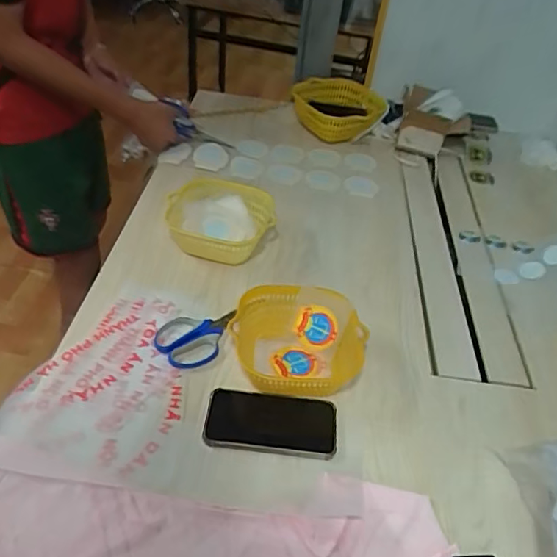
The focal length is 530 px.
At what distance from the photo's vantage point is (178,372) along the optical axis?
715mm

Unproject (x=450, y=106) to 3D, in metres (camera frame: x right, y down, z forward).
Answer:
(0.422, -0.422, 1.305)

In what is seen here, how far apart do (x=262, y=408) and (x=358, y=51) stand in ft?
5.671

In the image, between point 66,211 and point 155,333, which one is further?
point 66,211

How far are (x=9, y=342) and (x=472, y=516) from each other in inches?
58.10

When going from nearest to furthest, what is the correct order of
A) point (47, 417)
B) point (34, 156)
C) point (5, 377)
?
point (47, 417)
point (34, 156)
point (5, 377)

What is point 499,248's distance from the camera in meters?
1.007

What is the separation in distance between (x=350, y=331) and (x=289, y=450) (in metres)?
0.188

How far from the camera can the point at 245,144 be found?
1193 mm

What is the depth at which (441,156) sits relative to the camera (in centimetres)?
124.8

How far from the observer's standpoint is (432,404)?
0.722 m

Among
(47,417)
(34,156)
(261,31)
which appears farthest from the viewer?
(261,31)

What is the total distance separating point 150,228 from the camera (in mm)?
1198

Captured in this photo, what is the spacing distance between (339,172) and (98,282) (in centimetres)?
62.4

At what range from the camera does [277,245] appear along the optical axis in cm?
95.7

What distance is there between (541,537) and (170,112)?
97.1 cm

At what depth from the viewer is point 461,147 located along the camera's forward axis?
48.87 inches

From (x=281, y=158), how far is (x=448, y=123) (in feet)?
1.271

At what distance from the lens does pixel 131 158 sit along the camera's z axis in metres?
2.537

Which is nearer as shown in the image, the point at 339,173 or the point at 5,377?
the point at 339,173

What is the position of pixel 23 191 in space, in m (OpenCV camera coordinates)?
(-0.554, -0.190, 1.156)

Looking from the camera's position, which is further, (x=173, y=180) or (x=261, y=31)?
(x=261, y=31)

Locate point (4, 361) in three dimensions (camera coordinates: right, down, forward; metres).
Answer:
(-0.818, 0.246, 1.582)
